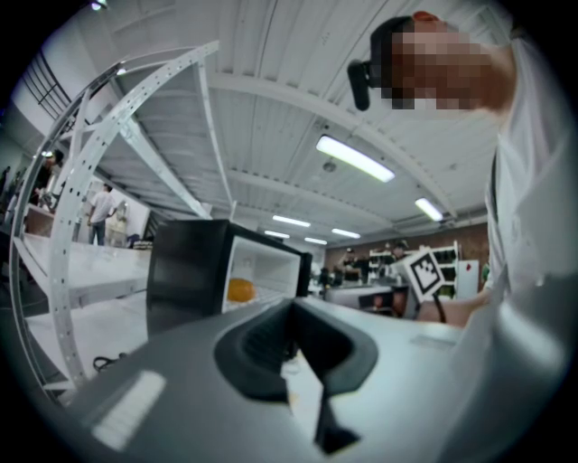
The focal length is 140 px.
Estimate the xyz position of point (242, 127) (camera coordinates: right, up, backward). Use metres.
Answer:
(-0.687, 1.492, -1.600)

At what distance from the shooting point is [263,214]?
4772mm

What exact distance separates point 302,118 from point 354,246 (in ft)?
15.81

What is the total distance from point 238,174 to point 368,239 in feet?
16.15

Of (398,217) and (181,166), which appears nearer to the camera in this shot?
(181,166)

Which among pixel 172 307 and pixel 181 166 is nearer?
pixel 172 307

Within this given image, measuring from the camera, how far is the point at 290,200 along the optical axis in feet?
12.23

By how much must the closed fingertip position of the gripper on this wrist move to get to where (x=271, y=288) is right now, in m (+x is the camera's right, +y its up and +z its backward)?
(-0.089, -0.185, -0.437)

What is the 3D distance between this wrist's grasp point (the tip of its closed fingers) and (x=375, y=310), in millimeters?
145

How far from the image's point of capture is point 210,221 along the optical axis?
0.21m

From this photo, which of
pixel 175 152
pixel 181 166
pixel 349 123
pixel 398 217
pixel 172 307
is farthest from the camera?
pixel 398 217

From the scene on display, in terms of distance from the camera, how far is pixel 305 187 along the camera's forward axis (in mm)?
3047

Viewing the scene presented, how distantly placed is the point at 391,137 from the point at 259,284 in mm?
2226

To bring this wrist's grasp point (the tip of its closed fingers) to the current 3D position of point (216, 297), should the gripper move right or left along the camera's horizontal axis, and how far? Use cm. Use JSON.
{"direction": "left", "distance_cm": 12.0}

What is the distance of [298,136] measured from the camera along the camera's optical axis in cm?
170.5

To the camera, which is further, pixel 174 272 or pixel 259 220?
pixel 259 220

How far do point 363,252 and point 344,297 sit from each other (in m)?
5.41

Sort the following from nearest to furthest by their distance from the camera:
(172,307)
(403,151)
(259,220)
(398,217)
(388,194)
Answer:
1. (172,307)
2. (403,151)
3. (388,194)
4. (398,217)
5. (259,220)

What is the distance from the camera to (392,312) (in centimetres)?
16.9

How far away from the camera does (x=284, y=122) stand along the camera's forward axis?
1.50 metres

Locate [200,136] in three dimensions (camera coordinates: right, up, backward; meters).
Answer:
(-0.566, 0.598, -0.654)

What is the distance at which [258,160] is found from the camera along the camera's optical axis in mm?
2325

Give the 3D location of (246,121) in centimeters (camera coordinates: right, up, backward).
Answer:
(-60.9, 150.5, -151.3)

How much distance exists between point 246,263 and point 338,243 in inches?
203.87

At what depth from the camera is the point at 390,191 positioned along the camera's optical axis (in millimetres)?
2483

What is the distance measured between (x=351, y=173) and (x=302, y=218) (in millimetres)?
2573

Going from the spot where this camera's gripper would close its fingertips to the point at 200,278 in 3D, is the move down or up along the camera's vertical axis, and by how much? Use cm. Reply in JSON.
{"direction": "down", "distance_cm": 2.4}
